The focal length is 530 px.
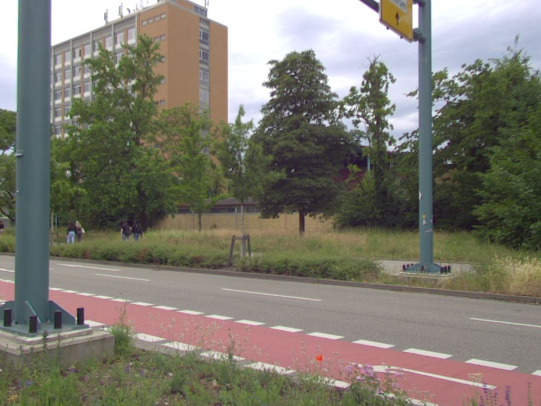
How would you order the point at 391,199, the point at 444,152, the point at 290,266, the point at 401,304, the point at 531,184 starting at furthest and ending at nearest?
the point at 391,199 → the point at 444,152 → the point at 531,184 → the point at 290,266 → the point at 401,304

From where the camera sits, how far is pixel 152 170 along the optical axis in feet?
122

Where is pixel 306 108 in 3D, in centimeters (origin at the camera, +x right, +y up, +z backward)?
(201, 525, -3060)

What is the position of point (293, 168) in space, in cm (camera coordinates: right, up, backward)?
(123, 191, -2997)

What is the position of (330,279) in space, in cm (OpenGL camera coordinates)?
(165, -209, -1498)

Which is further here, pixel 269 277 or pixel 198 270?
pixel 198 270

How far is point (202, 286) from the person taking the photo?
14421 millimetres

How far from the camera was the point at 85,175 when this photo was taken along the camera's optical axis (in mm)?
38486

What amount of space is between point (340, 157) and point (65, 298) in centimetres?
2219

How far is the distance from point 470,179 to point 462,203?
3.92 ft

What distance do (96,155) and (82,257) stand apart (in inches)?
686

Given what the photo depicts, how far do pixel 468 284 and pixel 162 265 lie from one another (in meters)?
11.5

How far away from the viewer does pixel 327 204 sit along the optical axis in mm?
30500

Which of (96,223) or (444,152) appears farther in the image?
(96,223)

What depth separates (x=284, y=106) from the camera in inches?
1252

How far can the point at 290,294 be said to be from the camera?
12.7 meters

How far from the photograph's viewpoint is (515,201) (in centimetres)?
2096

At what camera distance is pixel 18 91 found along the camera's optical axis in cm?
505

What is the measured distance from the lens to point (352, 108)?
3405cm

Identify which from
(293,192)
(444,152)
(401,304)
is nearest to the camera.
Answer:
(401,304)

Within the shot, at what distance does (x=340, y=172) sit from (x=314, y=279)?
57.9ft

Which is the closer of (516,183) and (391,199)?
(516,183)

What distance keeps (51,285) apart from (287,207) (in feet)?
60.5
